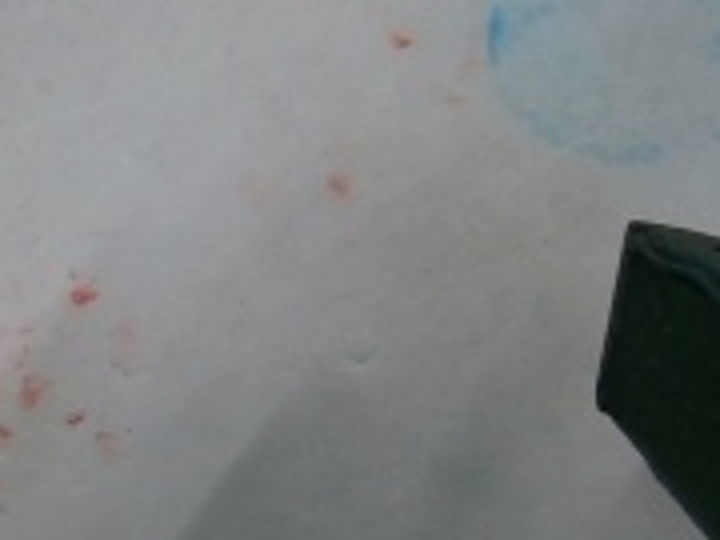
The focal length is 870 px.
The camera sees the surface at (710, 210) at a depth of 133 millimeters.
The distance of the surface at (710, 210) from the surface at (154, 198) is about 86 millimeters.
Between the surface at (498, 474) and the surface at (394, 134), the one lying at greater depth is the surface at (394, 134).
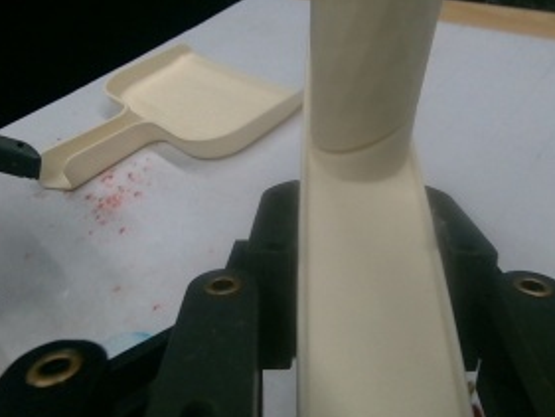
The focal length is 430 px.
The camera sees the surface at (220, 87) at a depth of 375 millimeters.
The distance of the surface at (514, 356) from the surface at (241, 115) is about 299 millimeters.
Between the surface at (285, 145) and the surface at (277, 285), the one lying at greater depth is the surface at (285, 145).
